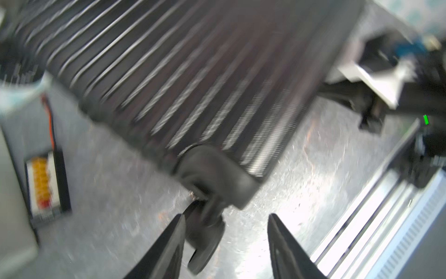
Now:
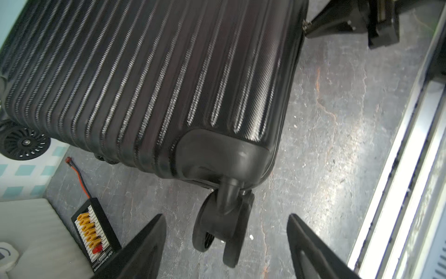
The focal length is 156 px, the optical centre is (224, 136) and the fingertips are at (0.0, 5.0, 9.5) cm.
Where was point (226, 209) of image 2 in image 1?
[210, 224]
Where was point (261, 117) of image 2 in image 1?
[266, 158]
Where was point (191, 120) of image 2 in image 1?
[206, 137]
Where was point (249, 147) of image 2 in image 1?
[247, 179]
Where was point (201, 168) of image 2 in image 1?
[199, 178]
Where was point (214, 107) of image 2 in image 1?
[229, 136]
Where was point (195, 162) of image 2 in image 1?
[198, 172]
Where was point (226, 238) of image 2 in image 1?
[199, 248]
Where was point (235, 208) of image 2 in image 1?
[216, 224]
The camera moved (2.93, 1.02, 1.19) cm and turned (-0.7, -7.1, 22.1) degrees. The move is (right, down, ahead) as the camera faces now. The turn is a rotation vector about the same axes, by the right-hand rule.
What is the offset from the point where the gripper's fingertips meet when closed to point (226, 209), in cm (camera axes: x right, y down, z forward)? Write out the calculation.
Match in image 1: (210, 224)
Lens distortion: small, but non-square pixels can throw off triangulation
Depth by eye ≈ 13.3 cm
Right of the camera ≈ 0.2 cm
Down from the camera ≈ 5.9 cm
Offset = (right, down, depth) - fingertips = (0.2, 5.9, 13.3) - (0.0, 5.0, 9.5) = (0.2, 0.9, 3.8) cm
Between the fingers? no
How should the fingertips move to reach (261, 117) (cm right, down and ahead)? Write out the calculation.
Match in image 1: (266, 158)
Lens distortion: small
Corrected for the turn = (266, 158) rotated by (0.7, 7.1, -22.1) degrees = (292, 135)
Shift in x = 292 - 261 = 31 px
Pixels from centre = 292 - 224 = 68 px
Depth = (focal length * move right - pixels from centre * move ahead) / shift = (156 * 2.93 - 68 * 1.19) / 31 = (457.08 - 80.92) / 31 = 376.16 / 31 = 12.1 cm
Right of the camera = (x - centre x) * depth / focal length = (261 - 224) * 12.1 / 156 = 2.9 cm
Down from the camera = (y - centre y) * depth / focal length = (117 - 136) * 12.1 / 156 = -1.5 cm
Offset = (right, down, depth) - fingertips = (2.9, -1.5, 12.1) - (0.0, 5.0, 9.5) = (2.9, -6.5, 2.6) cm
Between the fingers? no
